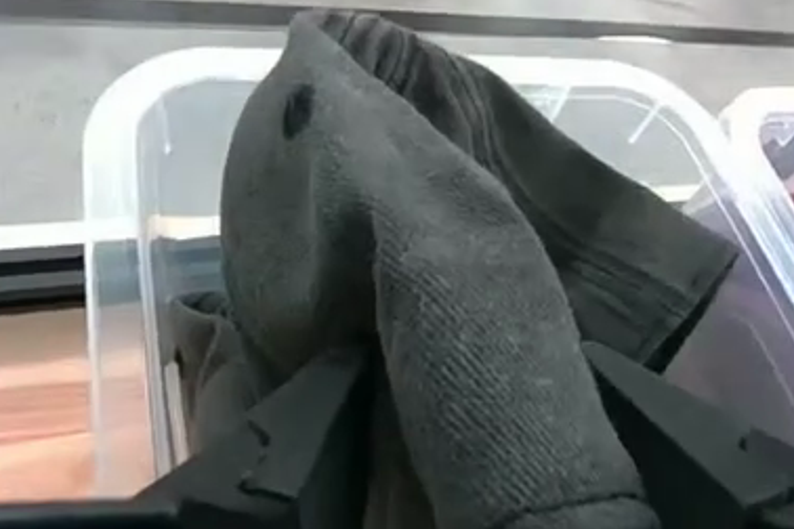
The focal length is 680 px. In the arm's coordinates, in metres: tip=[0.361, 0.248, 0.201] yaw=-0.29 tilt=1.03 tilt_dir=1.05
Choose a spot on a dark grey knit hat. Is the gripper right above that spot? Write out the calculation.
Dark grey knit hat: pixel (414, 225)
Spot straight below the gripper: (482, 368)
Gap right in the image ≈ -0.021 m
Gap up in the image ≈ 0.005 m
Image right, in the arm's axes = (cos(yaw), sin(yaw)) = (cos(-0.29), sin(-0.29)) = (0.958, -0.286)
Image up, in the arm's axes = (-sin(yaw), cos(yaw)) = (0.286, 0.958)
Move = gap right × image right + gap up × image up = -0.021 × (0.958, -0.286) + 0.005 × (0.286, 0.958) = (-0.019, 0.011) m
New position = tip + move = (0.361, 0.248) + (-0.019, 0.011) = (0.342, 0.259) m
Distance to move = √((-0.019)² + 0.011²) = 0.022 m
Lined up (within 0.02 m)? 0.022 ≥ 0.02, so no
